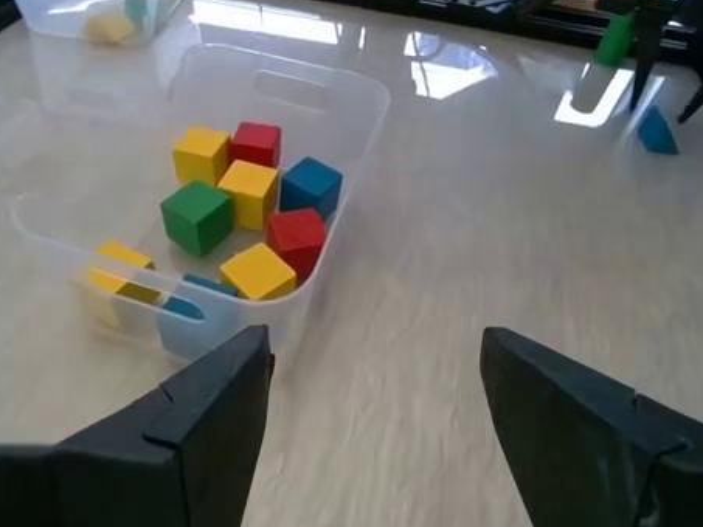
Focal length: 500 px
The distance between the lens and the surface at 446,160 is 16.1 in.
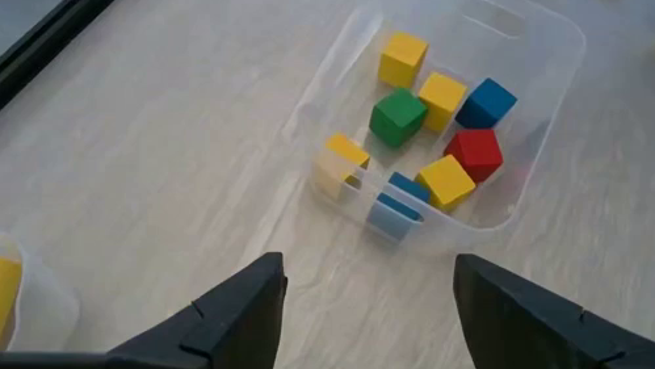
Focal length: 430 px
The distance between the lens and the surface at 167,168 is 12.5 in.
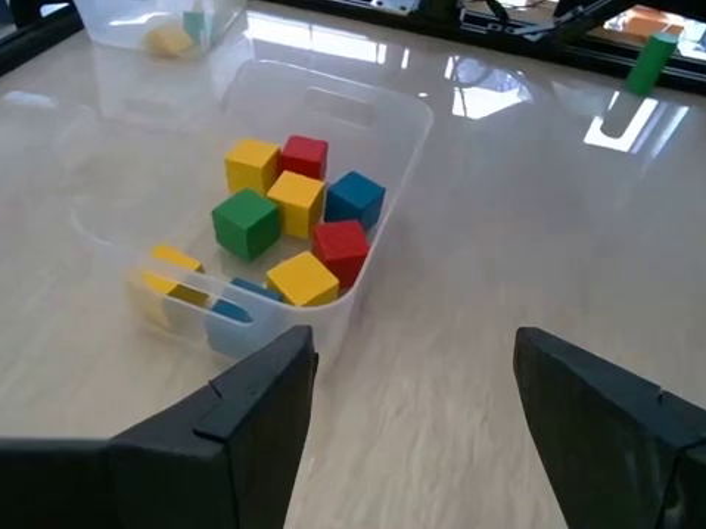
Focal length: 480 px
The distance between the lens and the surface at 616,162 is 17.5 in.
